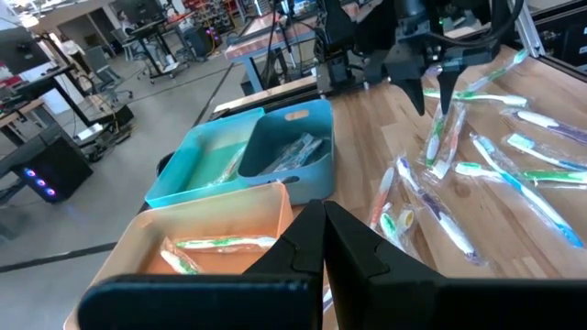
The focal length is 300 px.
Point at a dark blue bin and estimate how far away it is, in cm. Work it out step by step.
Location: (306, 117)
Endpoints: (244, 154), (333, 151)
Apparent span = √((333 − 244)² + (154 − 151)²) = 89 px
True span ≈ 15.5 cm
Depth = focal length × true span / apparent span = 300 × 15.5 / 89 = 52.2 cm
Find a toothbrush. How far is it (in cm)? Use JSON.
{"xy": [435, 205], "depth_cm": 36.6}
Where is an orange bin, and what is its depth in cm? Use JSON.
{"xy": [249, 211], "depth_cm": 44.9}
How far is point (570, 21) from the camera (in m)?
0.62
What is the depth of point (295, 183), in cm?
41.7
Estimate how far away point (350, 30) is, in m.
0.65
